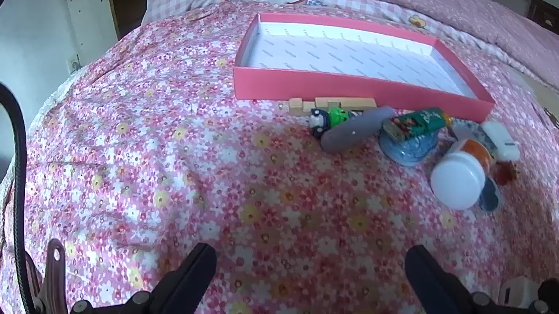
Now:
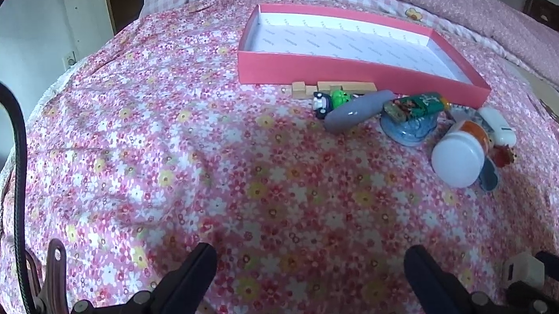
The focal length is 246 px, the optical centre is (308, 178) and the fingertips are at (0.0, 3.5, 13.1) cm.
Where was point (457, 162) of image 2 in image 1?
[456, 185]
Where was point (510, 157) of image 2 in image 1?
[512, 174]
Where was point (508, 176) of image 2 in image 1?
[509, 193]
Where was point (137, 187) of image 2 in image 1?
[133, 207]
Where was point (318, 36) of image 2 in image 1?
[318, 47]
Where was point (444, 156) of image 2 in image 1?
[444, 179]
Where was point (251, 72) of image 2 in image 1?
[248, 87]
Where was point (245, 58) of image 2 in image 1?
[242, 74]
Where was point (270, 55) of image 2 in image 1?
[267, 70]
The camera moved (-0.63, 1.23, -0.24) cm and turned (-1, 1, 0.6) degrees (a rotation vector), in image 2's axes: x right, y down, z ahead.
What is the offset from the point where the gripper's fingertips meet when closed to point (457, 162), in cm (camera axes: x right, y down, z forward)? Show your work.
Match in image 1: (456, 185)
Lens distortion: too large to triangulate
Estimated depth ≈ 15.3 cm
Right of the camera ≈ 10.7 cm
Down from the camera ≈ -1.1 cm
Offset = (right, down, depth) - fingertips = (10.7, -1.1, 15.3) - (0.0, 3.5, 13.1) = (10.7, -4.6, 2.2) cm
Would the fingertips close on that exact spot? no
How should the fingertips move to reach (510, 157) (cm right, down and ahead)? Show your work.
Match in image 1: (512, 174)
Lens distortion: too large to triangulate
Estimated depth ≈ 18.5 cm
Right of the camera ≈ 20.3 cm
Down from the camera ≈ -2.1 cm
Offset = (right, down, depth) - fingertips = (20.3, -2.1, 18.5) - (0.0, 3.5, 13.1) = (20.3, -5.6, 5.4) cm
Would the fingertips close on that exact spot? no
